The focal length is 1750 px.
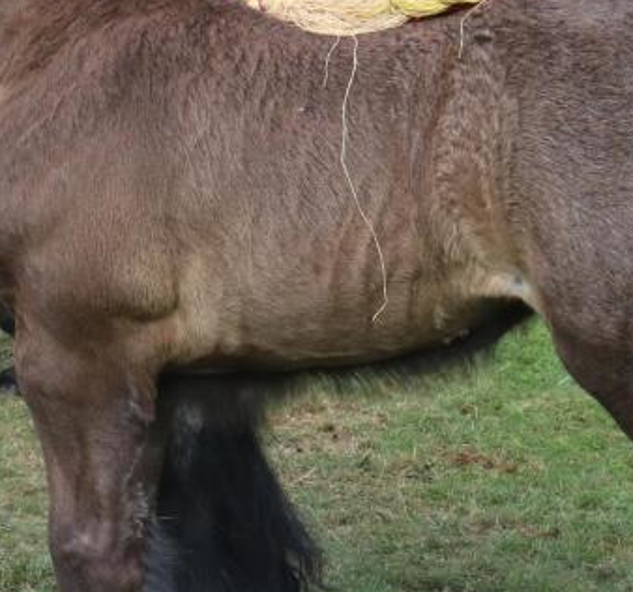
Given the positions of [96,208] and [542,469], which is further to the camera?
[542,469]

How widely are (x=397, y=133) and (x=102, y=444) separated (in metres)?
0.85

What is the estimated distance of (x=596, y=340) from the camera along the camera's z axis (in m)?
2.98

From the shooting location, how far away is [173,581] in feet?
11.8

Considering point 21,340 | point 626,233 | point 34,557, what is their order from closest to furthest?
point 626,233, point 21,340, point 34,557

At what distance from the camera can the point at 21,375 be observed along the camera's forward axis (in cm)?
347

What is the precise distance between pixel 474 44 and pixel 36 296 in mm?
984

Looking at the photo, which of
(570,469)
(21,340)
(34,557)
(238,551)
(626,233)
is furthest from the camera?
(570,469)

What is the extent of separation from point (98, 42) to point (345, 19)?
0.50m

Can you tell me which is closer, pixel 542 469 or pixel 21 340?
pixel 21 340

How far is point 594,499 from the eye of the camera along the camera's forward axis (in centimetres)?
620

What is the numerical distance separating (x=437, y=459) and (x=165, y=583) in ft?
10.5

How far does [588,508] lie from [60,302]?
10.5 feet

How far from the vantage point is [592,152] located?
2974 mm

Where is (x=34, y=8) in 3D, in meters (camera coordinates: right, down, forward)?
(-0.58, -0.59, 3.61)

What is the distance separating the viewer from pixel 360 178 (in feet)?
10.4

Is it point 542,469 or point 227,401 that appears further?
point 542,469

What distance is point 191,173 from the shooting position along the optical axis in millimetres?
3292

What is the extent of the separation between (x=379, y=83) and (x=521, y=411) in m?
4.31

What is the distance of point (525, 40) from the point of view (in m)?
3.10

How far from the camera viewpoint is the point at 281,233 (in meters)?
3.23

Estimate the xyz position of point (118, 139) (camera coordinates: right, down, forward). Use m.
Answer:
(-0.38, -0.30, 3.36)

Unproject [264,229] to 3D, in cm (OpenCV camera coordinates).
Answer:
(-10, -12, 324)
